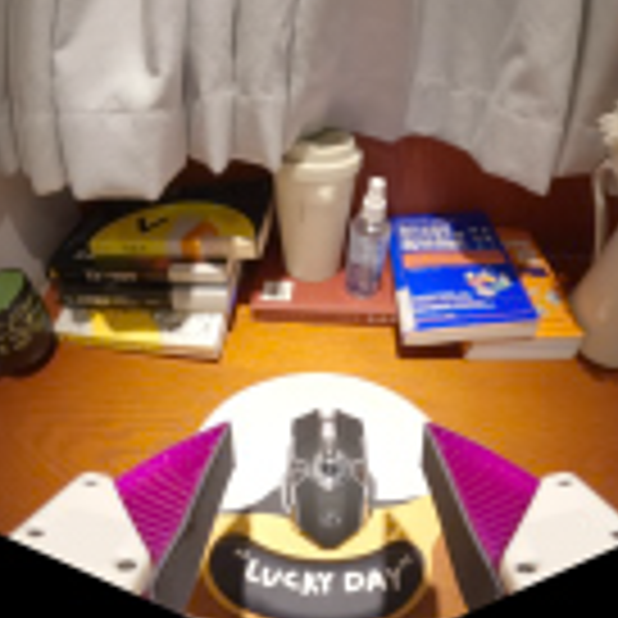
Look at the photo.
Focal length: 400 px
- Say which is nearer to the lens: pixel column 197, row 252 or pixel column 284, row 11. Answer in JSON.
- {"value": "pixel column 284, row 11"}
- How far does the camera sit from pixel column 174, row 61? Measure in inches. Answer in JSON.
- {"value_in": 8.8}
- In terms of distance from the camera, does pixel column 320, row 402 exceed pixel column 383, row 583? Answer in JSON.
- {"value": true}
